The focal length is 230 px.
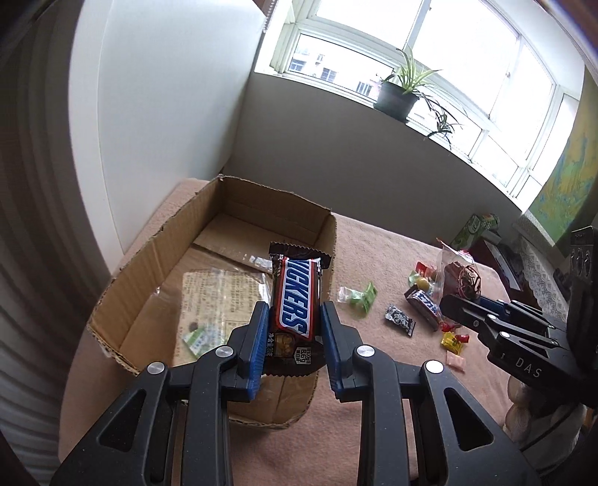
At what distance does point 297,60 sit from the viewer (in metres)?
1.078

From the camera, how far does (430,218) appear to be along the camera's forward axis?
2.979 ft

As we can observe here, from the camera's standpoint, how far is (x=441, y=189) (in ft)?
2.654

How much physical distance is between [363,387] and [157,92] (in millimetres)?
328

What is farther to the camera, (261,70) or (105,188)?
(261,70)

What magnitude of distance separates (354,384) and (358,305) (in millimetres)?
226

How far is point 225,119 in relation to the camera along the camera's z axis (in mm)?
529

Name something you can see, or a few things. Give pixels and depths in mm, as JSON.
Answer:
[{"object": "green candy", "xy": [364, 299], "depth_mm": 276}, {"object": "yellow candy", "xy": [454, 342], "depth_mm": 260}, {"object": "black packet", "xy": [400, 320], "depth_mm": 272}, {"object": "wrapped sandwich", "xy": [221, 295], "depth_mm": 188}, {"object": "open cardboard box", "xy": [157, 254], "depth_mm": 197}]

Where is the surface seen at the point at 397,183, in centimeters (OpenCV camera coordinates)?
(40.6, -25.2, 81.2)

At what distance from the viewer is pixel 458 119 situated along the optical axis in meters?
1.189

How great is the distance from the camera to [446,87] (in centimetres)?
102.5

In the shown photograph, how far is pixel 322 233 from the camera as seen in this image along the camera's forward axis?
31.0 centimetres

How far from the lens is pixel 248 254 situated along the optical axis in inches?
11.16

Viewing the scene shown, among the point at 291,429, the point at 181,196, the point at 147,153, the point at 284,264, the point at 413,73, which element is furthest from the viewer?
the point at 413,73

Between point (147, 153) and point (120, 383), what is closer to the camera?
point (120, 383)

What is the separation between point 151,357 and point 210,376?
14.8 centimetres

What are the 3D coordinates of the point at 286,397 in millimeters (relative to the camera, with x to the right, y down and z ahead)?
(-7, 124, 161)

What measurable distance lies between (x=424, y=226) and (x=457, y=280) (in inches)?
36.95
